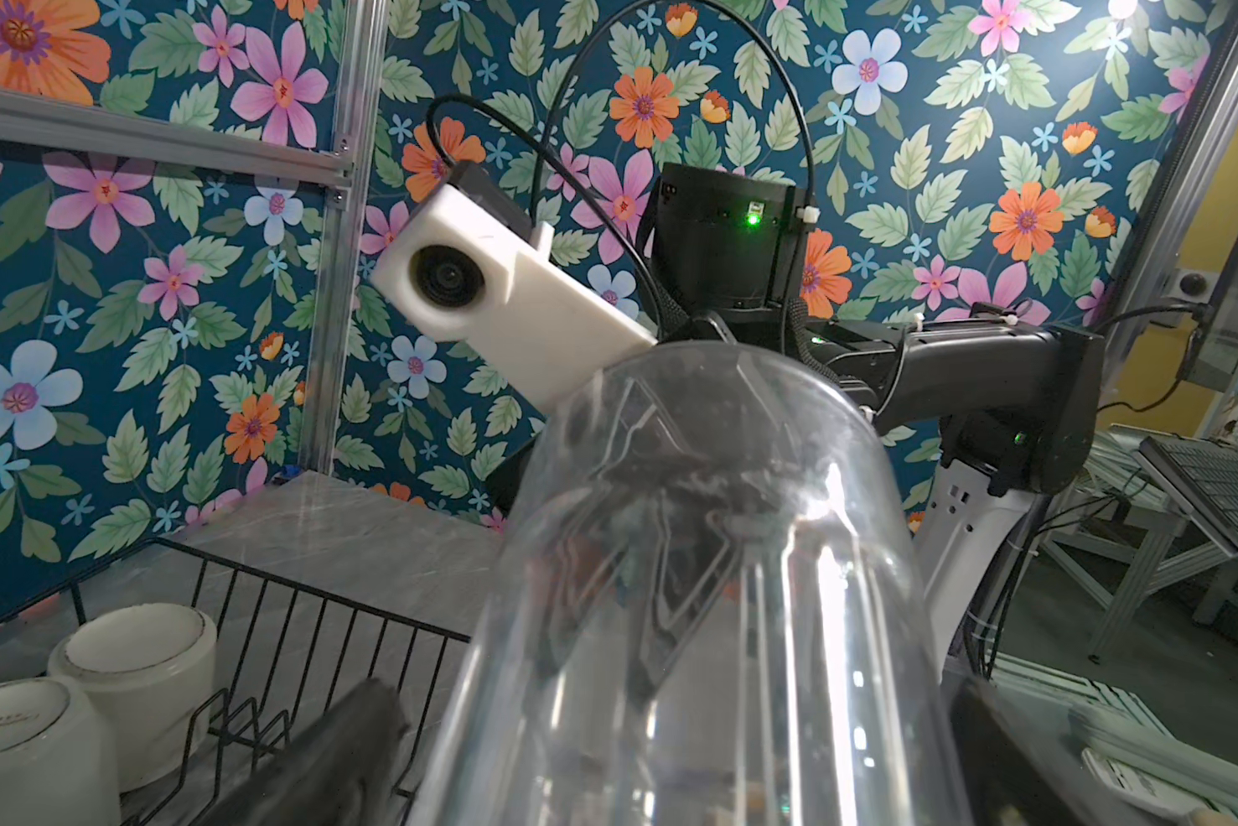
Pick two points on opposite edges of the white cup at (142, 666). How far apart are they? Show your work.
Physical size: about 10.1 cm
Opposite edges: (110, 612), (185, 737)
Size in pixels = sqrt((185 - 110)^2 + (737 - 612)^2) = 146 px
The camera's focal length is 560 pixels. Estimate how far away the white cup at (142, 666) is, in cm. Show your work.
Depth = focal length * physical size / size in pixels = 560 * 10.1 / 146 = 38.7 cm
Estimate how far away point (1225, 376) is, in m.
0.671
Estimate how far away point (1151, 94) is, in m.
0.678
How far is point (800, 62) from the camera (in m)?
0.702
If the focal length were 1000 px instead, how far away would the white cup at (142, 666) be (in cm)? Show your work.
Depth = focal length * physical size / size in pixels = 1000 * 10.1 / 146 = 69.2 cm
